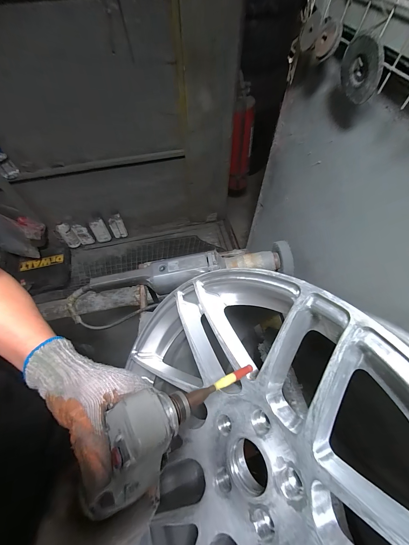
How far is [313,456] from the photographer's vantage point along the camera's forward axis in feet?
0.781

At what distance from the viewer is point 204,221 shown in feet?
5.309

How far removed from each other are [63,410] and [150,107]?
135.1 cm

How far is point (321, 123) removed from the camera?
53.7 centimetres

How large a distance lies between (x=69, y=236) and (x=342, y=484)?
156.8 centimetres

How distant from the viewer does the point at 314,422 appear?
0.230m

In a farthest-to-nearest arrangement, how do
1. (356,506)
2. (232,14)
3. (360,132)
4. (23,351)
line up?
(232,14) > (360,132) > (23,351) > (356,506)

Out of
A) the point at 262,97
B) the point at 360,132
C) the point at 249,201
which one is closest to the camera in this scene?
the point at 360,132

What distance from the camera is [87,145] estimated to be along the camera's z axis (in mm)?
1331

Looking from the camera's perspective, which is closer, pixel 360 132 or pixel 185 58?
pixel 360 132

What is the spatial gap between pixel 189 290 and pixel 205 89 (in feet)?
3.671

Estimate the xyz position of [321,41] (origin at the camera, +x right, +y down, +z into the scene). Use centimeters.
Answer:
(22.5, -44.2, 42.6)

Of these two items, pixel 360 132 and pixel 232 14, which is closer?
pixel 360 132

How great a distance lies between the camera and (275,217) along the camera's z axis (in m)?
0.807

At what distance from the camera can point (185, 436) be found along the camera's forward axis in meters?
0.372

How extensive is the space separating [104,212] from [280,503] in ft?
4.700

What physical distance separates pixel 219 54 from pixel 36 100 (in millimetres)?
842

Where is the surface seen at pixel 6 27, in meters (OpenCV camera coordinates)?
(-0.652, -0.807, 0.739)

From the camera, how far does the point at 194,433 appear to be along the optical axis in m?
0.371

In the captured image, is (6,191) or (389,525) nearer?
(389,525)

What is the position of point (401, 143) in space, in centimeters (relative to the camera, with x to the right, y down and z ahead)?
(34.5, -22.6, 38.9)

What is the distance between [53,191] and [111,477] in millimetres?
1358

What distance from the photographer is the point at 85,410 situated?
206mm
